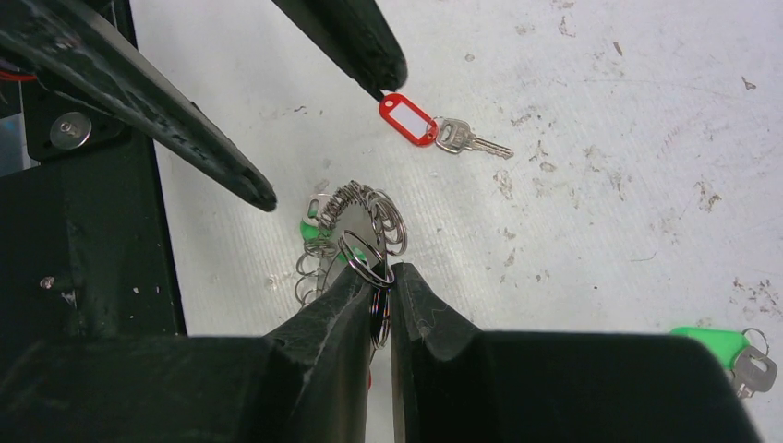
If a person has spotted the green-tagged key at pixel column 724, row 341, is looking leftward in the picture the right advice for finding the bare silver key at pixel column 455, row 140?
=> yes
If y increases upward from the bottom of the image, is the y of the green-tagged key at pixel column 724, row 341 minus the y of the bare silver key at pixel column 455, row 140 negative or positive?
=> negative
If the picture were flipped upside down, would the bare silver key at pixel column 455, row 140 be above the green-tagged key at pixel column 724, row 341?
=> no
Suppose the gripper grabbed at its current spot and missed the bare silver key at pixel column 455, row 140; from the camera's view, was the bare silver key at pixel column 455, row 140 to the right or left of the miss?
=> right
